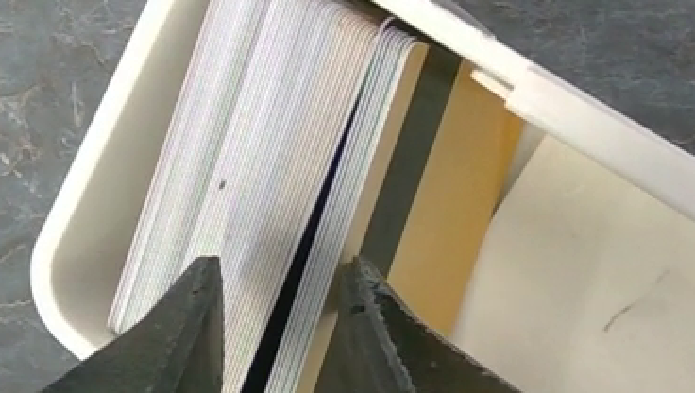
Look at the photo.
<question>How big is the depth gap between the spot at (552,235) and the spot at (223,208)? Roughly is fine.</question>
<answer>~3 cm</answer>
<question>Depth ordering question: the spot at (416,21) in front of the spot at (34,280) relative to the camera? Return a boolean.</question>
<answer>True</answer>
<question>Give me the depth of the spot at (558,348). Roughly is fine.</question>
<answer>~19 cm</answer>
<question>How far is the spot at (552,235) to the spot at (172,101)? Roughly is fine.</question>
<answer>~9 cm</answer>
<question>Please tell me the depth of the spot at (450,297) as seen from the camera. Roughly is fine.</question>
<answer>~19 cm</answer>
